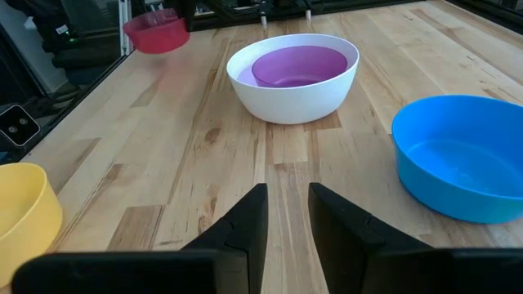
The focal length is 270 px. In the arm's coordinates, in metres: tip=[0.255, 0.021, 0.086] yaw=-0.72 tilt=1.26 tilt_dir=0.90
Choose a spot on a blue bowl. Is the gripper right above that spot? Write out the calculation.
Blue bowl: pixel (458, 133)
Spot straight below the gripper: below the image
Offset right in the image ≈ 0.168 m
Offset up in the image ≈ 0.135 m
Image right, in the arm's axes = (cos(yaw), sin(yaw)) = (cos(-0.72), sin(-0.72)) = (0.752, -0.659)
Image up, in the arm's axes = (-sin(yaw), cos(yaw)) = (0.659, 0.752)
Move = offset right · image right + offset up · image up = 0.168 · (0.752, -0.659) + 0.135 · (0.659, 0.752) = (0.215, -0.009) m
Goal = tip + move = (0.255, 0.021) + (0.215, -0.009) = (0.470, 0.012) m
Length of the move = √(0.215² + (-0.009)²) = 0.215 m
Lined up (within 0.02 m)? 0.215 ≥ 0.02, so no
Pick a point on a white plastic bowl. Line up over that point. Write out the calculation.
White plastic bowl: pixel (297, 104)
Spot straight below the gripper: below the image
Offset right in the image ≈ 0.017 m
Offset up in the image ≈ 0.187 m
Image right, in the arm's axes = (cos(yaw), sin(yaw)) = (cos(-0.72), sin(-0.72)) = (0.752, -0.659)
Image up, in the arm's axes = (-sin(yaw), cos(yaw)) = (0.659, 0.752)
Move = offset right · image right + offset up · image up = 0.017 · (0.752, -0.659) + 0.187 · (0.659, 0.752) = (0.136, 0.129) m
Goal = tip + move = (0.255, 0.021) + (0.136, 0.129) = (0.391, 0.150) m
Length of the move = √(0.136² + 0.129²) = 0.187 m
Lined up before moving (within 0.02 m)? 0.187 ≥ 0.02, so no
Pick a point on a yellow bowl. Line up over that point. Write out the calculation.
Yellow bowl: pixel (35, 237)
Spot straight below the gripper: below the image
Offset right in the image ≈ -0.212 m
Offset up in the image ≈ 0.049 m
Image right, in the arm's axes = (cos(yaw), sin(yaw)) = (cos(-0.72), sin(-0.72)) = (0.752, -0.659)
Image up, in the arm's axes = (-sin(yaw), cos(yaw)) = (0.659, 0.752)
Move = offset right · image right + offset up · image up = -0.212 · (0.752, -0.659) + 0.049 · (0.659, 0.752) = (-0.127, 0.177) m
Goal = tip + move = (0.255, 0.021) + (-0.127, 0.177) = (0.128, 0.198) m
Length of the move = √((-0.127)² + 0.177²) = 0.218 m
Lined up before moving (within 0.02 m)? 0.218 ≥ 0.02, so no
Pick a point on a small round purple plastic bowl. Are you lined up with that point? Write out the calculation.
Small round purple plastic bowl: pixel (300, 65)
Spot straight below the gripper: below the image
Offset right in the image ≈ 0.034 m
Offset up in the image ≈ 0.310 m
Image right, in the arm's axes = (cos(yaw), sin(yaw)) = (cos(-0.72), sin(-0.72)) = (0.752, -0.659)
Image up, in the arm's axes = (-sin(yaw), cos(yaw)) = (0.659, 0.752)
Move = offset right · image right + offset up · image up = 0.034 · (0.752, -0.659) + 0.310 · (0.659, 0.752) = (0.230, 0.211) m
Goal = tip + move = (0.255, 0.021) + (0.230, 0.211) = (0.485, 0.232) m
Length of the move = √(0.230² + 0.211²) = 0.312 m
Lined up (within 0.02 m)? 0.312 ≥ 0.02, so no
